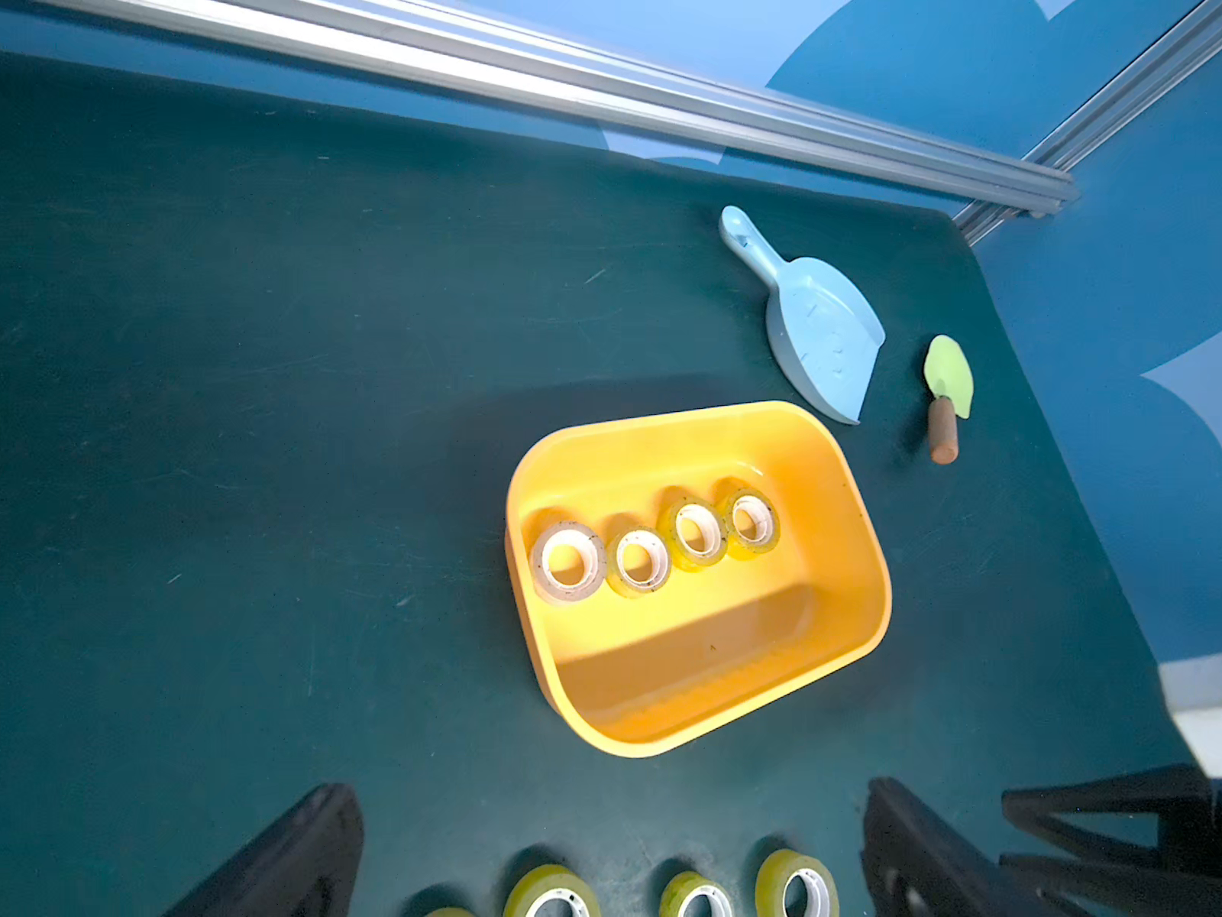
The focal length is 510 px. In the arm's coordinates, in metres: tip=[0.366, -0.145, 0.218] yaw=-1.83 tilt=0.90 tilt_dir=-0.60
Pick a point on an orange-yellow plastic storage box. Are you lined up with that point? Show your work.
Orange-yellow plastic storage box: at (654, 666)
Spot straight below the gripper: (464, 724)
Gap right in the image ≈ 0.112 m
Gap up in the image ≈ 0.029 m
Image right, in the arm's axes = (cos(yaw), sin(yaw)) = (cos(-1.83), sin(-1.83)) = (-0.256, -0.967)
Image up, in the arm's axes = (-sin(yaw), cos(yaw)) = (0.967, -0.256)
Move = gap right * image right + gap up * image up = 0.112 * (-0.256, -0.967) + 0.029 * (0.967, -0.256) = (-0.001, -0.116) m
New position = tip + move = (0.366, -0.145) + (-0.001, -0.116) = (0.365, -0.261) m
Distance to move = sqrt((-0.001)^2 + (-0.116)^2) = 0.116 m
Lined up (within 0.02 m)? 0.116 >= 0.02, so no
